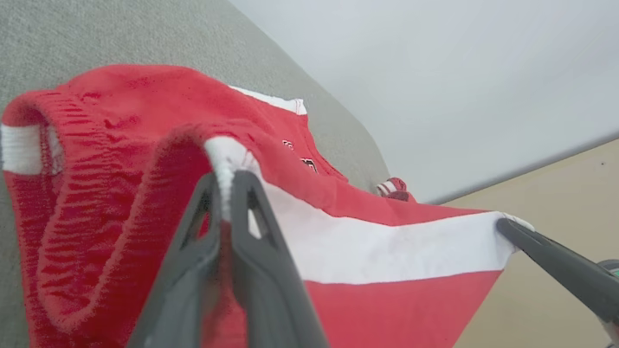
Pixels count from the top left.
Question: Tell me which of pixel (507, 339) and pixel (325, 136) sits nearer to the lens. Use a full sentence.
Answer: The nearer to the camera, of pixel (507, 339) and pixel (325, 136), is pixel (325, 136).

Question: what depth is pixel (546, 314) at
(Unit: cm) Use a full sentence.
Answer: Judging by eye, pixel (546, 314) is 134.3 cm from the camera.

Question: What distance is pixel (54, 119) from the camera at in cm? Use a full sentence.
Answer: The distance between the camera and pixel (54, 119) comes out to 13.6 cm.

